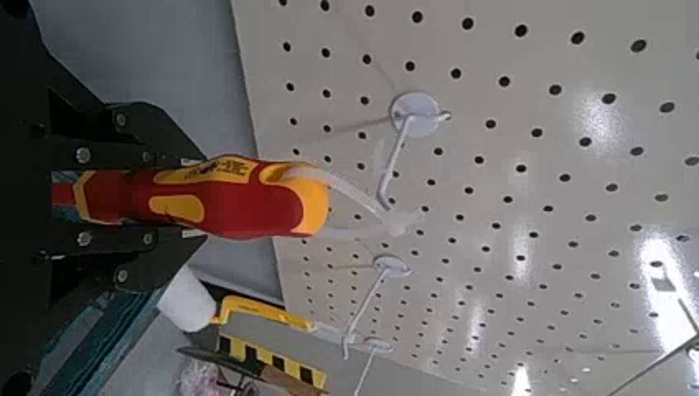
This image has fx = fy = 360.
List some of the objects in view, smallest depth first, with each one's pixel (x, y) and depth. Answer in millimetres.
1. white pegboard: [566, 164], 234 mm
2. white pegboard hook: [417, 114], 242 mm
3. white cylindrical roll: [185, 302], 329 mm
4. white pegboard hook: [388, 266], 359 mm
5. white pegboard hook: [376, 345], 479 mm

